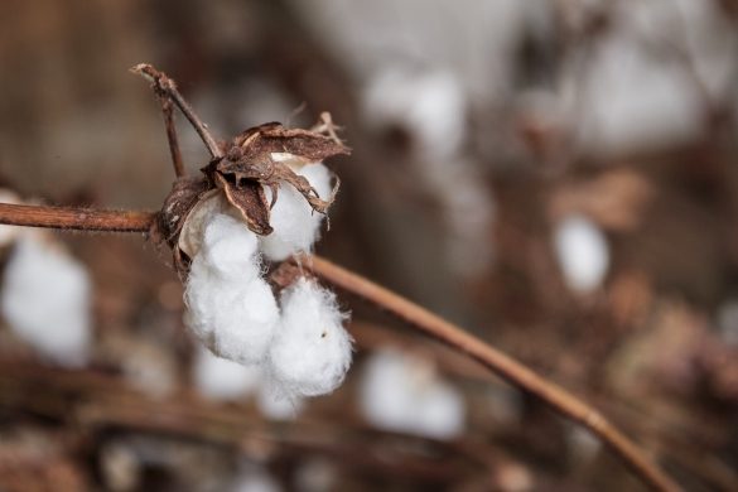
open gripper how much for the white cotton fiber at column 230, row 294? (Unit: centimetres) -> Somewhere near 2.1 cm.
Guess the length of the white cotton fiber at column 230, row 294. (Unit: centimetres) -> close to 3.8 cm
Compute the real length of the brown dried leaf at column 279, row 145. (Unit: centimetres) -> Roughly 3.1 cm at its longest.
